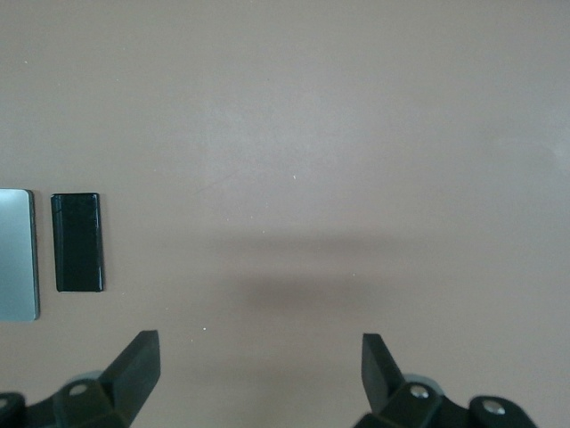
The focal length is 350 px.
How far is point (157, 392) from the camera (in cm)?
56.5
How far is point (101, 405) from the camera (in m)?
0.102
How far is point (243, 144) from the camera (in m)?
0.527
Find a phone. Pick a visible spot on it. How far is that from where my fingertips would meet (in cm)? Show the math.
Where the fingertips would meet: at (264, 341), depth ≈ 16.4 cm
Phone: at (76, 211), depth ≈ 53.2 cm
Forward = object depth - fingertip depth = 53.2 - 16.4 = 36.8 cm
Right of the fingertips ≈ -31.8 cm
Down from the fingertips ≈ -6.5 cm
Distance = √(forward² + right² + down²) = √(36.8² + (-31.8)² + (-6.5)²) = 49.1 cm
